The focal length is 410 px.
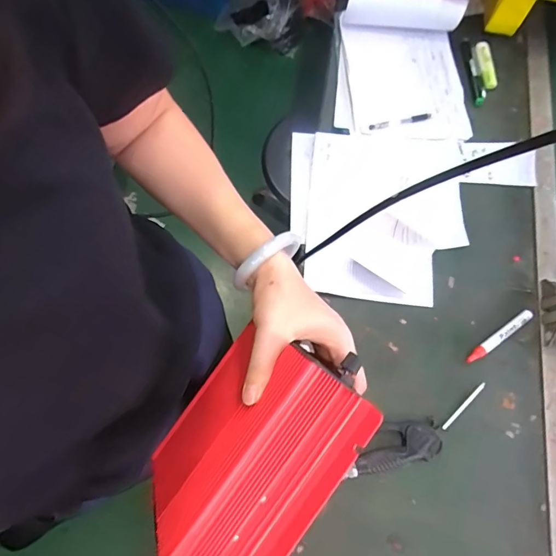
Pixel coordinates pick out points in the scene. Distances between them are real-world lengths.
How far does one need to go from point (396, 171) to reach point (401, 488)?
0.52 m

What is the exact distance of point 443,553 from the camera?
543mm

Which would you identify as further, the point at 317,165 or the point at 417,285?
the point at 317,165

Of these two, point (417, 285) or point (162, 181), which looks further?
point (417, 285)

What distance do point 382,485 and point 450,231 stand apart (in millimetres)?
410

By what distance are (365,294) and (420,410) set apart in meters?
0.19

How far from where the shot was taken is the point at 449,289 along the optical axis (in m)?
0.67

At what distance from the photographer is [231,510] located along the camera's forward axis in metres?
0.29

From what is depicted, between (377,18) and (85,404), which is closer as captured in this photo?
(85,404)

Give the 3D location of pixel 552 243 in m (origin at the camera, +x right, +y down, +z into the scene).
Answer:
(0.464, -0.058, 0.695)

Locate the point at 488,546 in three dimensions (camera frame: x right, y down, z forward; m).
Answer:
(0.281, 0.358, 0.547)

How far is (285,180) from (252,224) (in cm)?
68.4

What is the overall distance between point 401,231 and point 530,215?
0.24 metres

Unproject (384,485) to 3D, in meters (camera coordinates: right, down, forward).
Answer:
(0.150, 0.292, 0.577)

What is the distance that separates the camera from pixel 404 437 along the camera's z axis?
1.902 ft

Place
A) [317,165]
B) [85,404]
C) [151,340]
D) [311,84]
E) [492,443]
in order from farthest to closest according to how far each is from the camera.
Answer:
[311,84] > [317,165] > [492,443] > [151,340] > [85,404]

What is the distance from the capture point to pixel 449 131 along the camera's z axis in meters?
0.72

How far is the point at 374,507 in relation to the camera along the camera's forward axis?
0.57 metres

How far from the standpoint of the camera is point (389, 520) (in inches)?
22.07

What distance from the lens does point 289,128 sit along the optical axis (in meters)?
1.01

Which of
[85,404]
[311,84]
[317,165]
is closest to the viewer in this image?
[85,404]

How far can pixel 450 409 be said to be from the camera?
1.957ft

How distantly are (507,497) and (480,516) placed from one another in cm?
4.8
